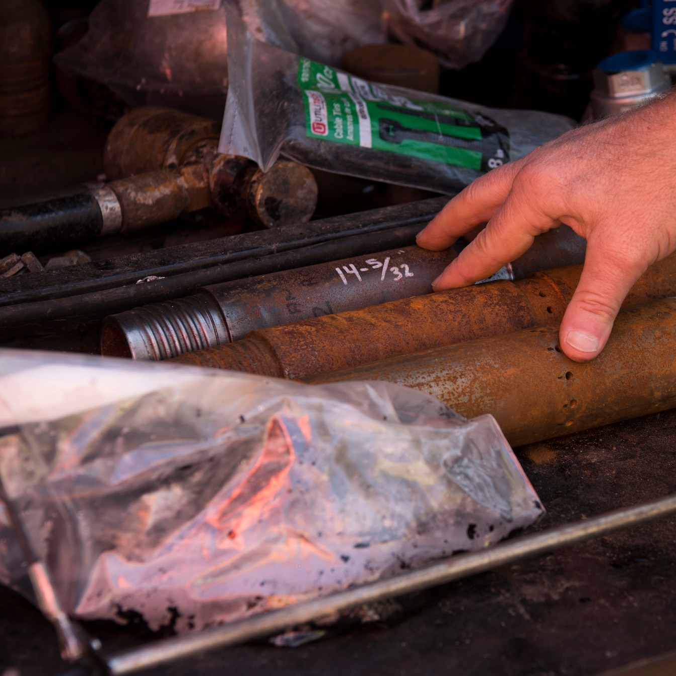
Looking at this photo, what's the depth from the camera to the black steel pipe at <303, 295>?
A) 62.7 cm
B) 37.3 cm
A)
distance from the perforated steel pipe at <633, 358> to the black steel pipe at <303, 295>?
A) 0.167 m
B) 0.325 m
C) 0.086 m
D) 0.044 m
A)
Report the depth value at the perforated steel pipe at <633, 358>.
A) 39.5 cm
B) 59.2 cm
B)
